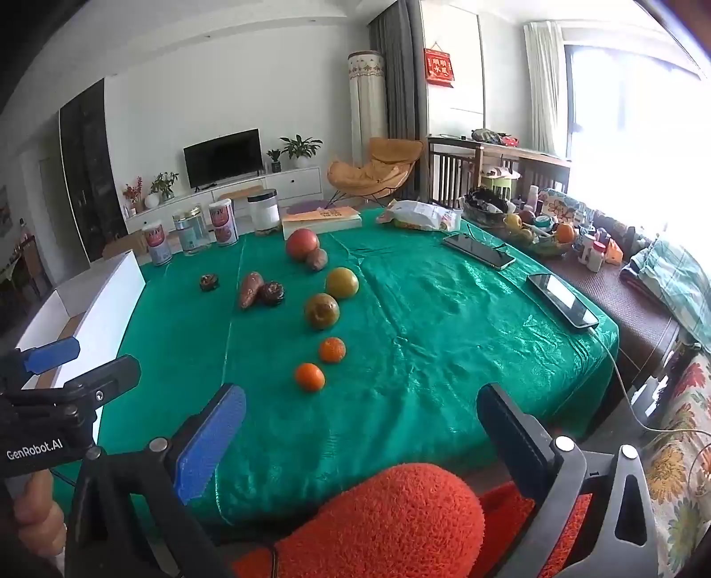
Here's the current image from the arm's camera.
Query: So how far is the spot at (420, 231) from the spot at (527, 123)? Report lengths in cm. Digits only.
Result: 334.5
Query: Checking: how far is the spot at (259, 350) from my camera right now? Report lengths in cm. Digits only.
Result: 32.8
Query: closer to camera: the spot at (527, 123) or the spot at (376, 338)?
Result: spot at (376, 338)
Query: depth from camera for the spot at (147, 430)
Report lengths in cm. Digits only.
Result: 21.9
Query: The spot at (317, 429) and the spot at (147, 430): distance? Report lengths in cm. Digits only.
Result: 20.7
Query: does the spot at (317, 429) exceed 20 centimeters in distance from the camera
Result: Yes
Query: At what distance from the camera does the spot at (420, 231) appear? Report lengths in cm. Digits only.
Result: 59.9
Query: Camera distance of the spot at (442, 296)? Report lengths in cm. Digits only.
Result: 40.6
